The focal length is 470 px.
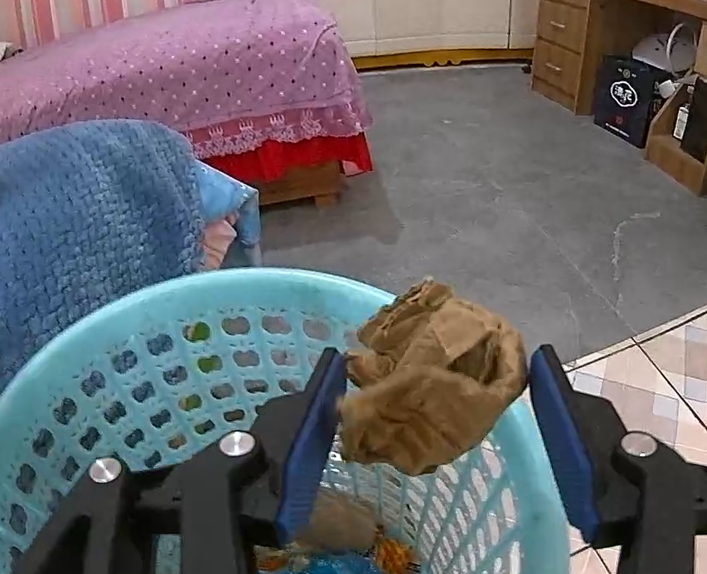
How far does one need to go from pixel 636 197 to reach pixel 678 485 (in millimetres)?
1418

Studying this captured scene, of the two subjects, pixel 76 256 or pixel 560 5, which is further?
pixel 560 5

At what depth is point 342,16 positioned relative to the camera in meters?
2.115

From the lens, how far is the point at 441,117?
5.746ft

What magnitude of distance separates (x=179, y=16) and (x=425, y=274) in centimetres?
133.1

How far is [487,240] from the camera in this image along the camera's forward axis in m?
1.096

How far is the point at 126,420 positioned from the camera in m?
0.247

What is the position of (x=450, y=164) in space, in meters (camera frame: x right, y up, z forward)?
(0.304, 0.392, 1.423)

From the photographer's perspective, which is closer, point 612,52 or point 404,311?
point 404,311

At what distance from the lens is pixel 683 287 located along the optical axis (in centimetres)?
88.4

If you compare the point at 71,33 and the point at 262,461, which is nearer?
the point at 262,461

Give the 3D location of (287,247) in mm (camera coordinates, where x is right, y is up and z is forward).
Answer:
(-164, 95, 1146)

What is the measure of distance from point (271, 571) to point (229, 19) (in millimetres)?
1308

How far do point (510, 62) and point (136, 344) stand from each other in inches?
108.69

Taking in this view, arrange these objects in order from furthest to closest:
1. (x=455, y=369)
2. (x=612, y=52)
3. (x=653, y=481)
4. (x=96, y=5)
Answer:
(x=96, y=5), (x=612, y=52), (x=455, y=369), (x=653, y=481)

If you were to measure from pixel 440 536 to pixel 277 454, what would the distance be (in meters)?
0.229

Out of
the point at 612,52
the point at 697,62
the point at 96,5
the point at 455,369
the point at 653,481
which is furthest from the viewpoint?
the point at 96,5

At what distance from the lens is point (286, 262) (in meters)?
1.099

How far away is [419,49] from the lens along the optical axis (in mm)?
2297

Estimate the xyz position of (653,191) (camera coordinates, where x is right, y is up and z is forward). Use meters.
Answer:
(0.925, 0.282, 1.208)

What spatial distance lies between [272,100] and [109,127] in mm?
600

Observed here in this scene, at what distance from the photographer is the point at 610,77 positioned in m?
1.493

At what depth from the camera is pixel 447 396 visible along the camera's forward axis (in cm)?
10.2
